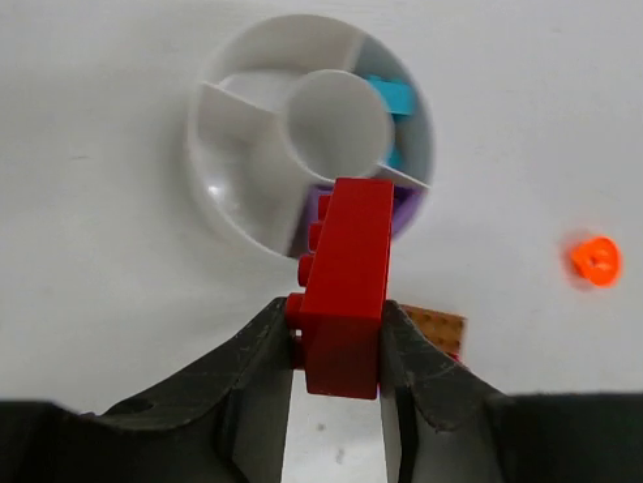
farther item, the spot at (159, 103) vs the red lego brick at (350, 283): The spot at (159, 103)
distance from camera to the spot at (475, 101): 0.446 m
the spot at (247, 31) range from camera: 0.290 m
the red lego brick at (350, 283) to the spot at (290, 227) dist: 0.153 m
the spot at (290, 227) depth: 0.288 m
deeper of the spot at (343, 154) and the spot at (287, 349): The spot at (343, 154)
